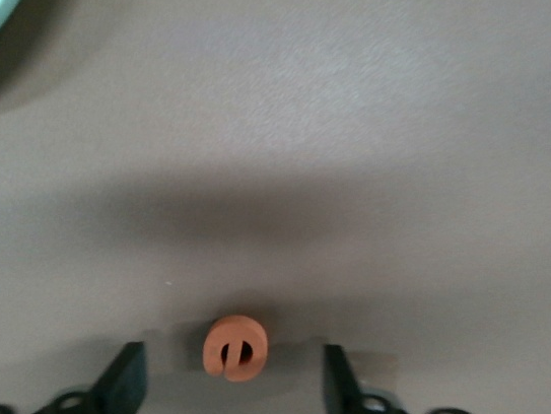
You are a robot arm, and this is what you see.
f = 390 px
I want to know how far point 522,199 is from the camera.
approximately 15 cm

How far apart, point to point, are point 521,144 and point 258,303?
approximately 12 cm

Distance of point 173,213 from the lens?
approximately 15 cm

